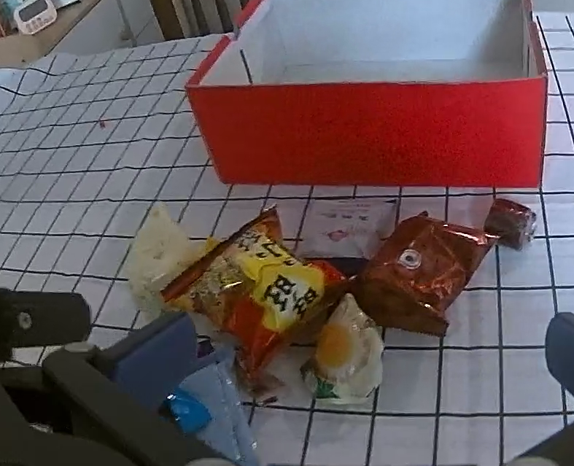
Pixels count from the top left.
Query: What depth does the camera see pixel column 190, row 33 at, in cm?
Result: About 111.4 cm
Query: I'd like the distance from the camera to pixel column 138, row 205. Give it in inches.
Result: About 20.2 in
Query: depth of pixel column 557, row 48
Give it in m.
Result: About 0.535 m
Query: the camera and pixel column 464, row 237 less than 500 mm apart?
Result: Yes
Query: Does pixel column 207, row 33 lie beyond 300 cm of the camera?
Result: No
